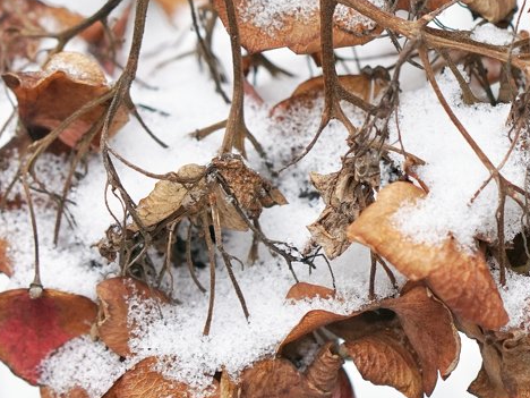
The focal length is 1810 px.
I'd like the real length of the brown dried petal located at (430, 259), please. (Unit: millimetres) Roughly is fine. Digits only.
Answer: 25
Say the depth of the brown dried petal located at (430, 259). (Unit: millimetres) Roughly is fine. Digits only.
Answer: 250
